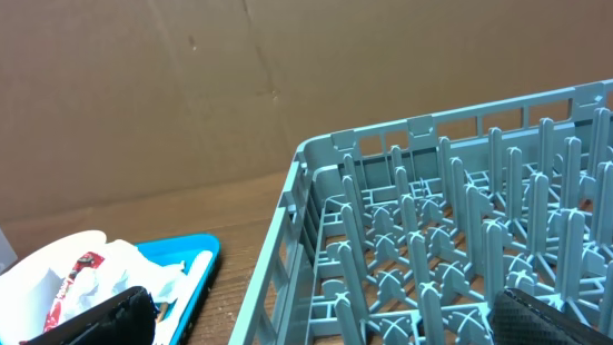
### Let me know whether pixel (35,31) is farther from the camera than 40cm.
Yes.

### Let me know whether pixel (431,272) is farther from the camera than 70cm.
No.

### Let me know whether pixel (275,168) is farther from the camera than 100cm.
No.

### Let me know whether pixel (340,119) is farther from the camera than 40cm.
Yes.

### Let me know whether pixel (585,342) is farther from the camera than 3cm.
Yes.

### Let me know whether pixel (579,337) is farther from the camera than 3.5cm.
Yes.

